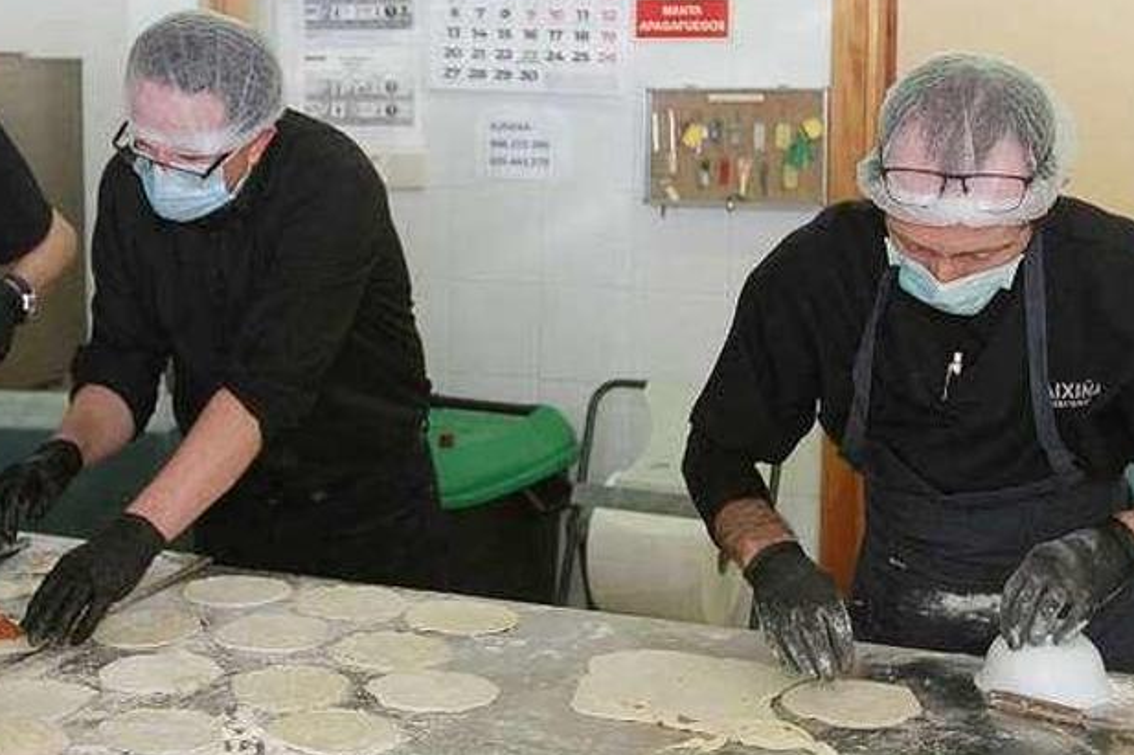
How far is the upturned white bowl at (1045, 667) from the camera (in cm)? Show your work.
Edge pixels: (982, 665), (1114, 688)
Real size ≈ 14.9 cm
Size in the image = √((1114 − 982)² + (688 − 665)²) = 134 px
Focal length ≈ 1820 px
Depth = focal length × real size ÷ size in the image = 1820 × 14.9 ÷ 134 = 202.4 cm
